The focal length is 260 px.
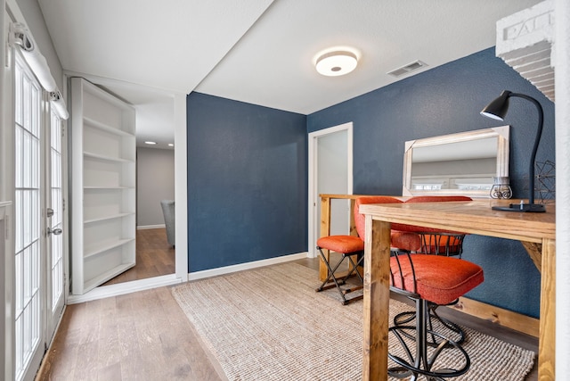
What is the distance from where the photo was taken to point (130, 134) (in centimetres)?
365

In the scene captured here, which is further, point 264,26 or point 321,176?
point 321,176

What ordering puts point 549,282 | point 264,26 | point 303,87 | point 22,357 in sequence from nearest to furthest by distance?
point 549,282 → point 22,357 → point 264,26 → point 303,87

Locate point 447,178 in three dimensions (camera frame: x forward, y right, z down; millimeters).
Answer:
(2635, 1617, -124)

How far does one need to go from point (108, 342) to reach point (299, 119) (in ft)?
11.9

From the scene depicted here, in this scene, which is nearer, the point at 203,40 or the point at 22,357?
the point at 22,357

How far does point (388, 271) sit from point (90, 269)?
11.1ft

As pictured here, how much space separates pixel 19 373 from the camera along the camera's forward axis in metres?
1.38

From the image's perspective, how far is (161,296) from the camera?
278cm

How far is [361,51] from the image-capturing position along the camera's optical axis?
2398 millimetres

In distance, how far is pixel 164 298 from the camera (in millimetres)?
2734

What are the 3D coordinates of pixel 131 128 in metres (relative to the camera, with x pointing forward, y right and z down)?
(3.72, -2.16, -0.88)

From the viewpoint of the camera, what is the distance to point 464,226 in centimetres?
71

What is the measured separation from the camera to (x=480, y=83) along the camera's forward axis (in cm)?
238

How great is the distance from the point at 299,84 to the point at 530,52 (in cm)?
270

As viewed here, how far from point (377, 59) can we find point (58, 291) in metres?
3.61

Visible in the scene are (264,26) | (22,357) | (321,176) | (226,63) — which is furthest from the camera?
(321,176)

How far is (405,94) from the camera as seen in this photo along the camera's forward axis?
298 cm

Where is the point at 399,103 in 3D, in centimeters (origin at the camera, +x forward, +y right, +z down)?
(305, 132, -101)

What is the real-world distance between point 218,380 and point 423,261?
136cm

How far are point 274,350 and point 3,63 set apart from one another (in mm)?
2075

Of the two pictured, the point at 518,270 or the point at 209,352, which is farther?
the point at 518,270

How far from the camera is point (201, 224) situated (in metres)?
3.39
